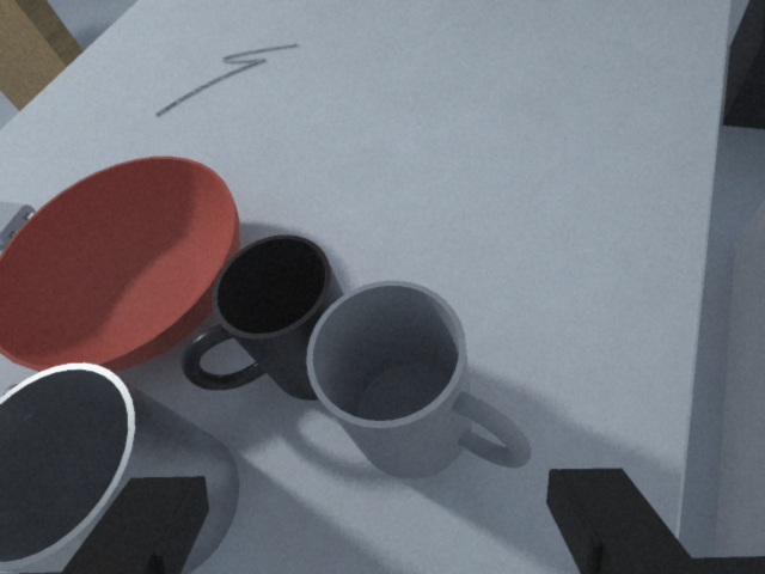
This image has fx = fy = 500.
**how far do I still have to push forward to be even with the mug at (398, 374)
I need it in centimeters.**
The approach depth from the fingertips to the mug at (398, 374) is about 19.7 centimeters.

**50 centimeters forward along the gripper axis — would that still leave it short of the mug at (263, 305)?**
no

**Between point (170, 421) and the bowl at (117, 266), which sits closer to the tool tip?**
For point (170, 421) versus the bowl at (117, 266), the item nearer the tool tip is point (170, 421).

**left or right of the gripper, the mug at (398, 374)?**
Measured against the claw, the mug at (398, 374) lies right.

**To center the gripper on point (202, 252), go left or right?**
In this image, point (202, 252) sits on the gripper's left.

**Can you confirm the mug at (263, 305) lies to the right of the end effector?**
no

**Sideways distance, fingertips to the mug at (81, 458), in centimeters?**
The side offset from the fingertips to the mug at (81, 458) works out to 16.8 centimeters to the left.

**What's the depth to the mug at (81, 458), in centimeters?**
From the lens, the mug at (81, 458) is about 28.6 centimeters away.

